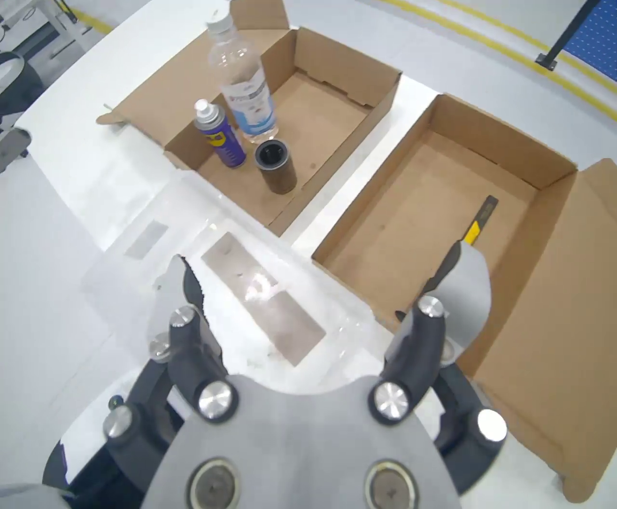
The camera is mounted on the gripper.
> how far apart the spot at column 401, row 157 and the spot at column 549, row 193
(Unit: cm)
about 21.5 centimeters
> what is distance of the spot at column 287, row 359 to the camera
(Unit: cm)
about 30.8 centimeters
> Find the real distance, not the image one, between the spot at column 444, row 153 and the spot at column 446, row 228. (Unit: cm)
about 13.0 centimeters
